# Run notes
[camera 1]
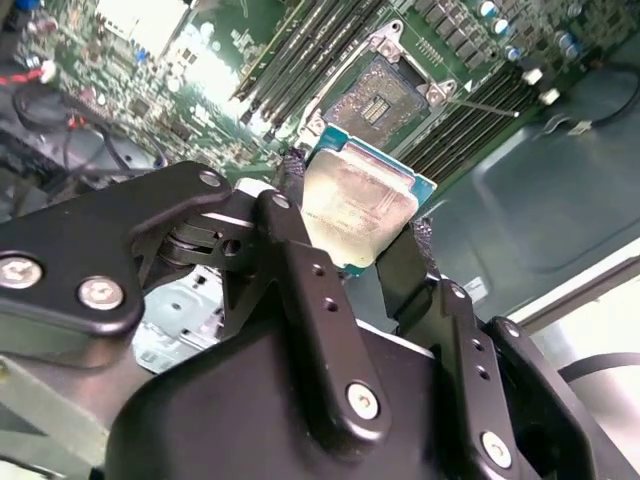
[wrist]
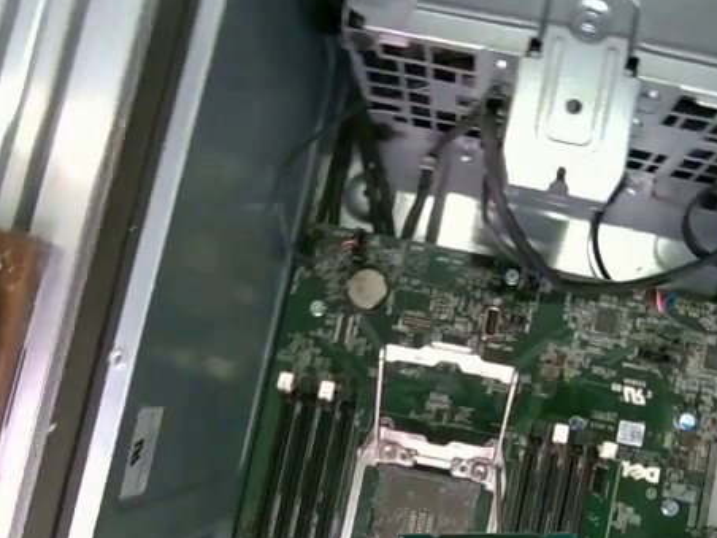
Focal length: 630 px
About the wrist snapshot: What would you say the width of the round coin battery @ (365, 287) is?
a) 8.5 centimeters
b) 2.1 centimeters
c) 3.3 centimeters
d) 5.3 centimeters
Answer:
b
